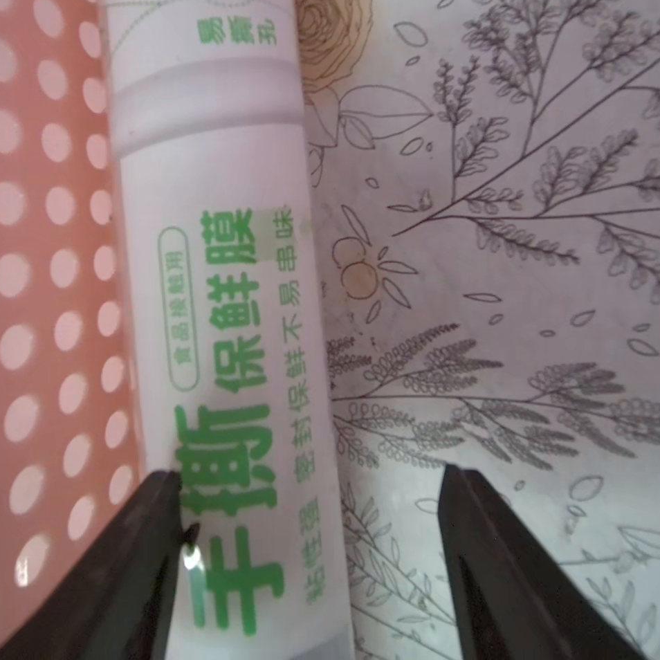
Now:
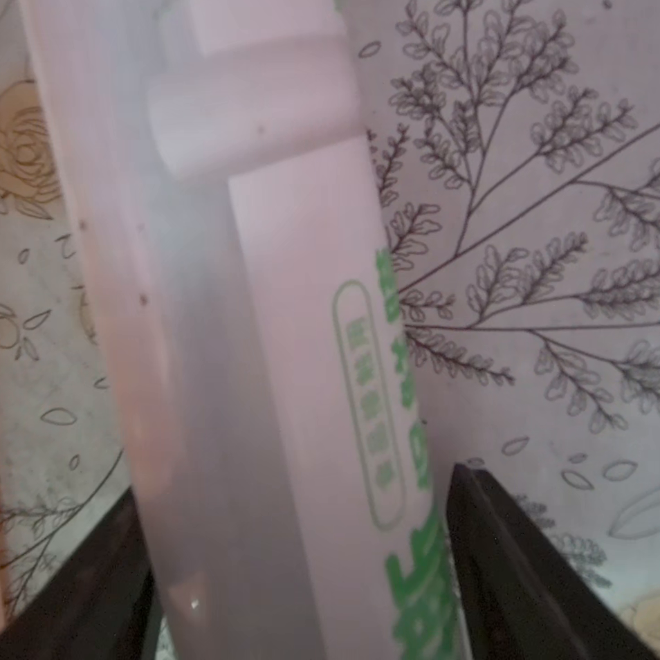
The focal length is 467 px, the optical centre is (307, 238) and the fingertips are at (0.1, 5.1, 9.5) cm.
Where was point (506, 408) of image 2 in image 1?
[573, 285]
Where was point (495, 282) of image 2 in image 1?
[558, 177]
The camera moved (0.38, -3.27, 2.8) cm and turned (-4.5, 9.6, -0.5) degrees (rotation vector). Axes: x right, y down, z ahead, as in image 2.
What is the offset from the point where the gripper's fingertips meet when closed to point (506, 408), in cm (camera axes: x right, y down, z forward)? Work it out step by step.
In image 1: (573, 285)
Lens distortion: small
Without the rotation = (573, 285) rotated by (4.5, -9.6, 0.5) degrees = (476, 248)
Parallax in y = 248 − 408 = -160 px
Pixels from centre = 248 − 238 = 10 px
Depth = (focal length × move down − pixels from centre × move ahead) / parallax = (467 × (-3.27) − 10 × 2.8) / (-160) = (-1527.09 − 28) / (-160) = -1555.09 / (-160) = 9.7 cm
Right of the camera ≈ 4.2 cm
Down from the camera ≈ 3.3 cm
Offset = (right, down, depth) − fingertips = (4.2, 3.3, 9.7) − (0.1, 5.1, 9.5) = (4.1, -1.8, 0.2) cm
If I closed now, would that point be between the fingertips? maybe
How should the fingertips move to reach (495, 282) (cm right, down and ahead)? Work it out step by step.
In image 1: (558, 177)
Lens distortion: small
Without the rotation = (558, 177) rotated by (4.5, -9.6, 0.5) degrees = (468, 147)
Parallax in y = 147 − 282 = -135 px
Pixels from centre = 147 − 238 = -91 px
Depth = (focal length × move down − pixels from centre × move ahead) / parallax = (467 × (-3.27) − (-91) × 2.8) / (-135) = (-1527.09 − (-254.8)) / (-135) = -1272.29 / (-135) = 9.4 cm
Right of the camera = (x − centre x) × depth / focal length = (495 − 307) × 9.4 / 467 = 3.8 cm
Down from the camera = (y − centre y) × depth / focal length = (282 − 238) × 9.4 / 467 = 0.9 cm
Offset = (right, down, depth) − fingertips = (3.8, 0.9, 9.4) − (0.1, 5.1, 9.5) = (3.7, -4.2, -0.1) cm
If I closed now, would that point be between the fingertips? no
